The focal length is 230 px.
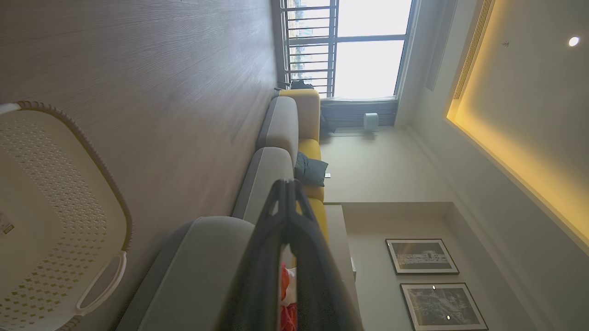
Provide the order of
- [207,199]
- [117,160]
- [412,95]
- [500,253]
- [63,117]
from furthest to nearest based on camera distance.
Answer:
[412,95] > [500,253] > [207,199] > [117,160] > [63,117]

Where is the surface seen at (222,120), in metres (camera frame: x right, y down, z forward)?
(-0.390, -0.206, 1.232)

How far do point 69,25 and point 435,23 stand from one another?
345.3 centimetres

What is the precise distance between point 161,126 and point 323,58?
306.1cm

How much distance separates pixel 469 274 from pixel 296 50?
329.6 centimetres

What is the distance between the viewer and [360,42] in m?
3.16

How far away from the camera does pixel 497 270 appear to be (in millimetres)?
1715

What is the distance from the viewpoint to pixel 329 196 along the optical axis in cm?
230.3

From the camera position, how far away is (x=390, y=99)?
10.814 ft

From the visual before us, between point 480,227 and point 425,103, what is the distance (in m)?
1.72

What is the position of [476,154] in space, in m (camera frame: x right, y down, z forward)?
(1.816, -0.039, 2.172)

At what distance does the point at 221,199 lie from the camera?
3.995ft

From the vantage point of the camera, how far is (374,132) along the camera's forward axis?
3312mm

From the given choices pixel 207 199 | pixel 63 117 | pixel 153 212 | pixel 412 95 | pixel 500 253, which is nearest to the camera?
pixel 63 117

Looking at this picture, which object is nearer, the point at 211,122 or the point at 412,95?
the point at 211,122

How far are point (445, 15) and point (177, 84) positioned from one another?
10.370 feet

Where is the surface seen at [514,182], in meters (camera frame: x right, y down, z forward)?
(1.796, 0.201, 1.747)

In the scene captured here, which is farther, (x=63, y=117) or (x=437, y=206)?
(x=437, y=206)

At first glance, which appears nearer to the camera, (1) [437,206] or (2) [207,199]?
(2) [207,199]

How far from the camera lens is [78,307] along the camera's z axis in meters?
0.32

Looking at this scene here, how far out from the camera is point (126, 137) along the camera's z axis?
578 mm

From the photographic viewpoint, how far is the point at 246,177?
151.3 cm

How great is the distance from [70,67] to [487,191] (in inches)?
110.90
